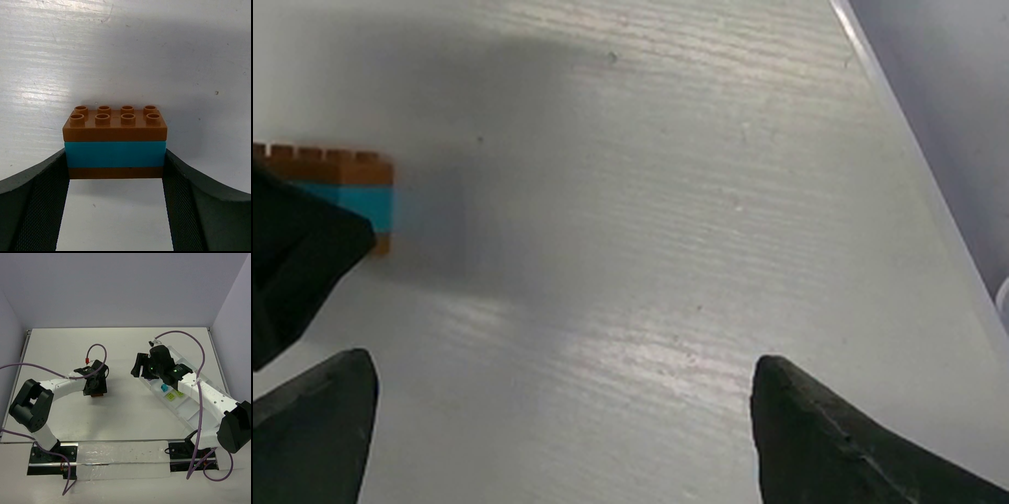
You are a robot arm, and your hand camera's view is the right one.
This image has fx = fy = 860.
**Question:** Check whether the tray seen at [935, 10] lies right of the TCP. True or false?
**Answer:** True

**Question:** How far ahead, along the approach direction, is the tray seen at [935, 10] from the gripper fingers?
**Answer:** 5.7 inches

